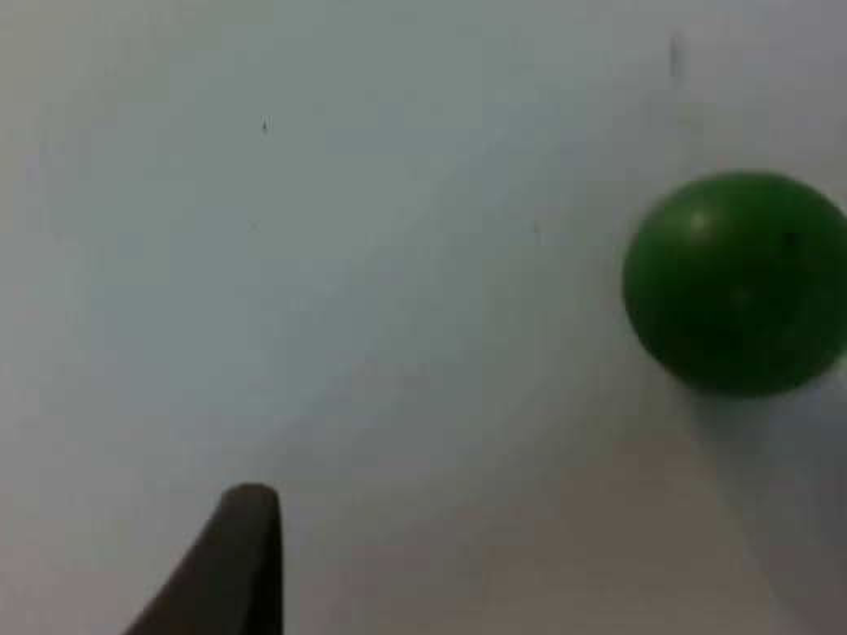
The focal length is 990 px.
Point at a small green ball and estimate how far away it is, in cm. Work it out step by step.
Location: (738, 282)
Opposite edges: (734, 171), (734, 396)
Apparent size = 396 − 171 = 225 px
Actual size ≈ 4.1 cm
Depth = focal length × actual size / apparent size = 990 × 4.1 / 225 = 18.0 cm
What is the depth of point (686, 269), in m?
0.17
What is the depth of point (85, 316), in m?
0.21
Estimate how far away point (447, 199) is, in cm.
22.1
